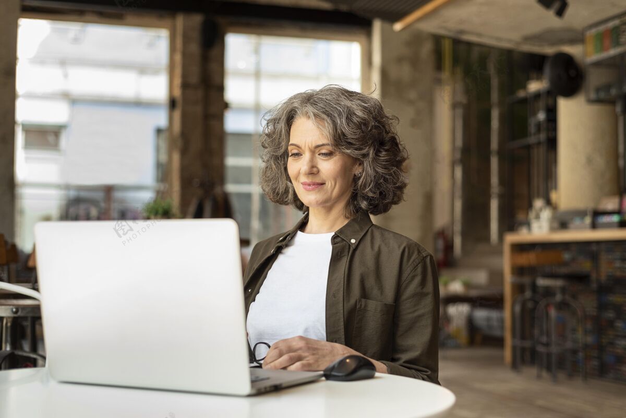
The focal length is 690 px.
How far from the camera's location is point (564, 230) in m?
5.77

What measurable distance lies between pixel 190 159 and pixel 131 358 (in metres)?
6.76

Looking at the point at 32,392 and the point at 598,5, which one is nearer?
the point at 32,392

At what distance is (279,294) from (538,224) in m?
4.94

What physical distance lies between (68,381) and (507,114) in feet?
33.2

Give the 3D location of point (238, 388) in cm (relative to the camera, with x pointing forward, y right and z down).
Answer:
(94, -10, 24)

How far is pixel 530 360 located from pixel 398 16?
10.9ft

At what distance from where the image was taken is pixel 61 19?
24.6ft

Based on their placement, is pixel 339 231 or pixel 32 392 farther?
pixel 339 231

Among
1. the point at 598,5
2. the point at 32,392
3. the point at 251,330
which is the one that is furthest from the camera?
the point at 598,5

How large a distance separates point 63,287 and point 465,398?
4115 millimetres

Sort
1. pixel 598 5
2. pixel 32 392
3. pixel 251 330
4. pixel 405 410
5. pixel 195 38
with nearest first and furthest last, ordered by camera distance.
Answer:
pixel 405 410
pixel 32 392
pixel 251 330
pixel 598 5
pixel 195 38

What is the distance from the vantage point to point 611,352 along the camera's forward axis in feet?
17.9

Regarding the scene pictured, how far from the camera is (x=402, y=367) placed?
135cm

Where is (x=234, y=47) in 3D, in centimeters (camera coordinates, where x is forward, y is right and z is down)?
(875, -99, -204)

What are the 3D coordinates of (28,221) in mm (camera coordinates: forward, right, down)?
(8234, -3374, 142)

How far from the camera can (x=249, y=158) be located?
8.82 metres

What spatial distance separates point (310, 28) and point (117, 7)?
219cm

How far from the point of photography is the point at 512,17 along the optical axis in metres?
6.04

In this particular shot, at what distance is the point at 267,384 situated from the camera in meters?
0.99

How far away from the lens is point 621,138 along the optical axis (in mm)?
6824

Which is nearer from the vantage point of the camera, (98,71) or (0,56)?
(0,56)

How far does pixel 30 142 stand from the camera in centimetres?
810
